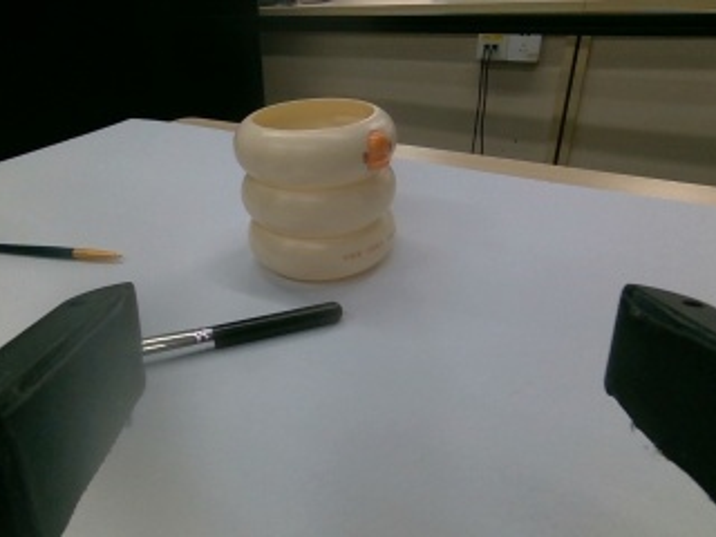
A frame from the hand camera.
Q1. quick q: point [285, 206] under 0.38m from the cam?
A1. Yes

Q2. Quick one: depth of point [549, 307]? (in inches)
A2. I'd estimate 11.6in.

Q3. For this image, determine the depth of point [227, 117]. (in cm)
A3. About 139.0cm from the camera.

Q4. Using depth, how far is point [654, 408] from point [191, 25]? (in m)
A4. About 1.355m, straight-line.

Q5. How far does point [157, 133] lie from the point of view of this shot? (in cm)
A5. Roughly 63.0cm.

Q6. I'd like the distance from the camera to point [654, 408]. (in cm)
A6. Around 8.1cm.

